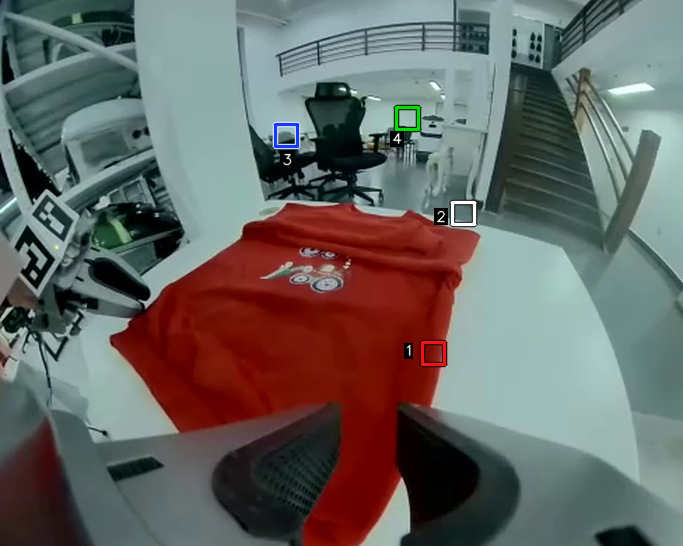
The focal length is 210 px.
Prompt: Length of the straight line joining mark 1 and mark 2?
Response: 2023 mm.

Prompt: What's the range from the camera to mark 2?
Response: 1762 mm.

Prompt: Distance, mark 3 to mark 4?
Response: 3765 mm.

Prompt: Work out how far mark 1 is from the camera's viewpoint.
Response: 159 mm.

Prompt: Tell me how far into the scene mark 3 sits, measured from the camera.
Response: 2926 mm.

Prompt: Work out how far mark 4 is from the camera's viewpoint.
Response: 4854 mm.

